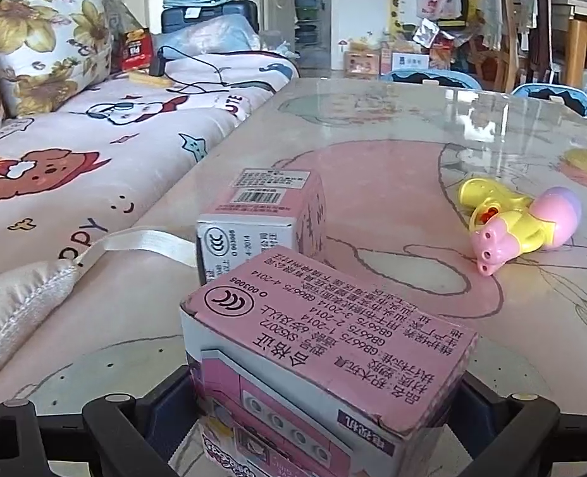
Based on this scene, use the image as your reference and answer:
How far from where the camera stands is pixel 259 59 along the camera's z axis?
5.023 ft

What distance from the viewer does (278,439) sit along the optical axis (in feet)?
0.387

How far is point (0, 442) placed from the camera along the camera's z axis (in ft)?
0.254

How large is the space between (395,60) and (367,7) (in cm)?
50.4

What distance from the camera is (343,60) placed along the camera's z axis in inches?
141.39

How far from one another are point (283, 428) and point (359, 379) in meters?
0.027

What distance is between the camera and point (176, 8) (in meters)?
1.686

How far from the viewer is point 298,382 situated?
0.105 m

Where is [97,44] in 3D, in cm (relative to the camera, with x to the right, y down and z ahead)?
(-53.0, -53.1, 114.3)

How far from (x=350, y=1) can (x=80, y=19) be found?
2.872 meters

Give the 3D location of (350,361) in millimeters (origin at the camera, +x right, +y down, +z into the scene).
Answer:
(13, 28, 107)

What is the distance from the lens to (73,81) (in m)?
1.063

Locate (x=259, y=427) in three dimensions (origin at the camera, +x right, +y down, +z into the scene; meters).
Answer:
(-0.010, 0.050, 0.121)

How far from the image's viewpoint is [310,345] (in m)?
0.112

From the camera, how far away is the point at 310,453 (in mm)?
113
